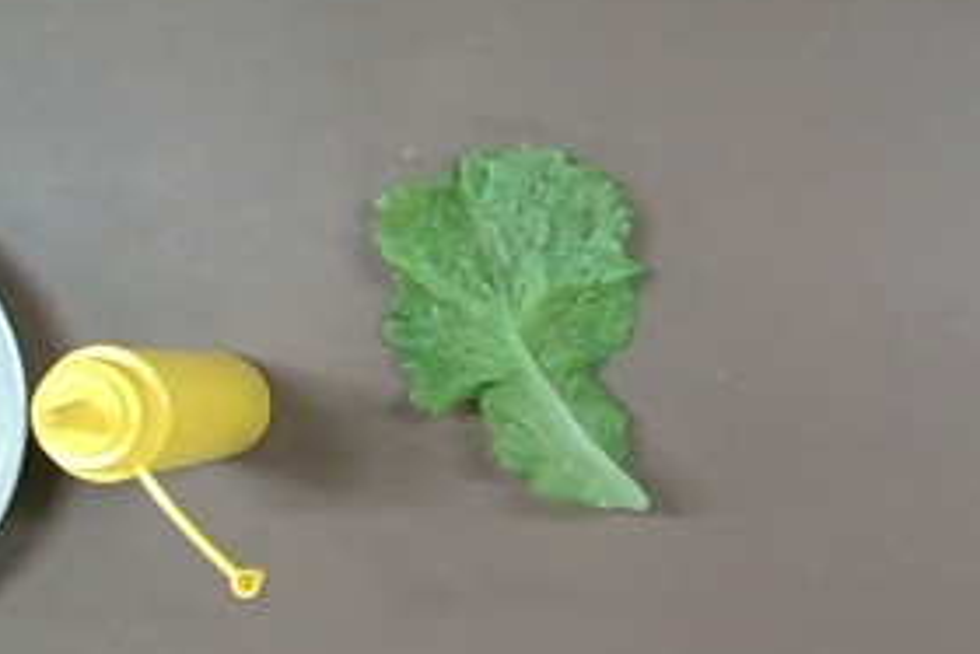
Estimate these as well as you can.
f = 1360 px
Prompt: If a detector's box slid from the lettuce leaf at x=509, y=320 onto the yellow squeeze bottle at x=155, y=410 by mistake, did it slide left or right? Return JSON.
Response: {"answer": "left"}

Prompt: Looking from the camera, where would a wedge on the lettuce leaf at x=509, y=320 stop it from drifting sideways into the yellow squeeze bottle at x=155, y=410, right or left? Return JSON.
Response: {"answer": "left"}

